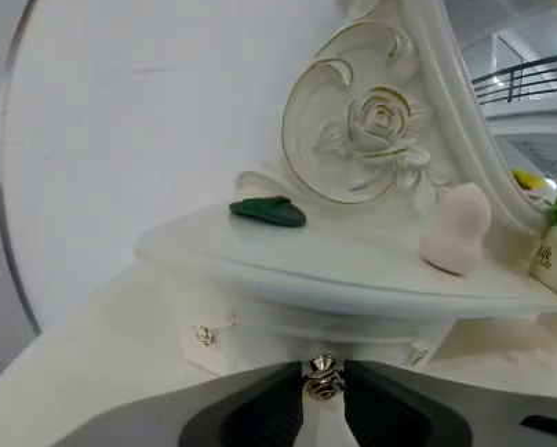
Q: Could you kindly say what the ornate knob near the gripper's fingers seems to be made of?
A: Shiny metal
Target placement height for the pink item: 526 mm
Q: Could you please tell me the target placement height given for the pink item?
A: 526 mm
Q: Where along the depth axis is the pale pink sponge seen at (x=458, y=231), counting from the camera?
A: Its depth is about 9.2 centimetres.
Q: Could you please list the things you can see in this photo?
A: There is a white piece of furniture with a carved rose, a dark green object, a pale pink sponge-like object, part of a pot with a plant, a metal knob, a railing and the gripper.
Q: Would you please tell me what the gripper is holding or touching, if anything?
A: The gripper's dark fingers are at an ornate metallic knob and seem to be holding or touching it.
